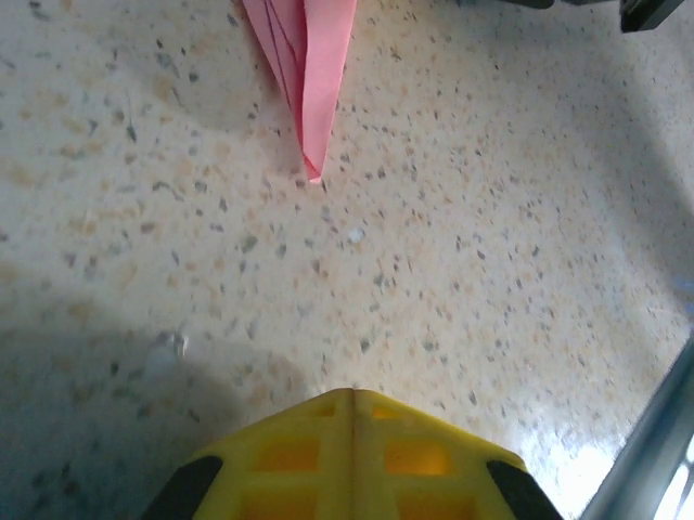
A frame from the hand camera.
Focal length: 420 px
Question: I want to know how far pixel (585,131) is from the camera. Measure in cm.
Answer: 19.9 centimetres

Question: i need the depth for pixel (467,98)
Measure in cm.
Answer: 14.8 centimetres

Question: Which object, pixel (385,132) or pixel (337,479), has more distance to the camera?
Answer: pixel (385,132)

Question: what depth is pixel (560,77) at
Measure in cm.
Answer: 19.1 centimetres

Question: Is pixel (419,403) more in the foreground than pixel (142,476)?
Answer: no

